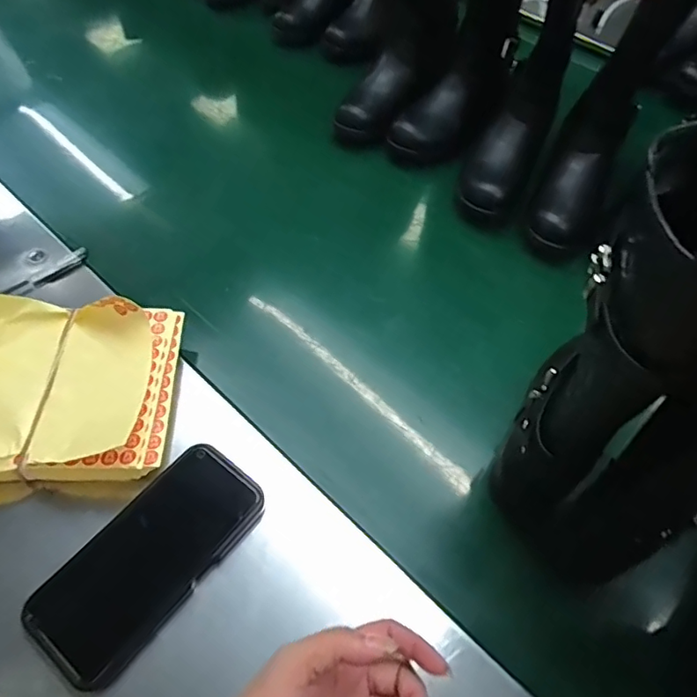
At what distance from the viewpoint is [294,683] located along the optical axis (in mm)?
299

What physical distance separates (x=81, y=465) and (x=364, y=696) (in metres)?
0.261

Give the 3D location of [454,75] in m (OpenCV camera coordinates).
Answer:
(0.143, -0.367, 0.708)

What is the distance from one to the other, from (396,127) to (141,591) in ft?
1.950

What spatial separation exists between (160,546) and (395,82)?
638 millimetres

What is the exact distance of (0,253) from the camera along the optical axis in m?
0.638

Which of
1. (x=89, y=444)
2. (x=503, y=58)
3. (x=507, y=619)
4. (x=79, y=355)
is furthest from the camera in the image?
(x=503, y=58)

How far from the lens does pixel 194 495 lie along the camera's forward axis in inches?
16.73

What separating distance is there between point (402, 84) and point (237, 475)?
1.887 feet

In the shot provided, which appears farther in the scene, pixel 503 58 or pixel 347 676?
pixel 503 58

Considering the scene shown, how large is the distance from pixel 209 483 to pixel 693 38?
0.932m

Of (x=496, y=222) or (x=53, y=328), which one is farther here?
(x=496, y=222)

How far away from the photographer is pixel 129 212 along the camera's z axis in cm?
185.0

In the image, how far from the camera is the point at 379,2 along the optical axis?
875 millimetres

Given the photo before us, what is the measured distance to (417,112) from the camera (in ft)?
2.321

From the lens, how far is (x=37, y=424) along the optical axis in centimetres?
43.7

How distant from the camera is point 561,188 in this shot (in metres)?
0.618

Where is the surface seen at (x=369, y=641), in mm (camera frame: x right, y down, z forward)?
(12, 166, 310)

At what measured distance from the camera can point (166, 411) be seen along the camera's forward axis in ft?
1.518

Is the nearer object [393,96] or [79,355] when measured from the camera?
[79,355]

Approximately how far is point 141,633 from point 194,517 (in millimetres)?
81

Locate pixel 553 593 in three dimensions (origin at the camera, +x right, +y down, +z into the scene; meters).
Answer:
(0.199, 0.236, 0.524)

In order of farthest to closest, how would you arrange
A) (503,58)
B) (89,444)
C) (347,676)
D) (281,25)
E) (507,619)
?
(281,25), (503,58), (507,619), (89,444), (347,676)
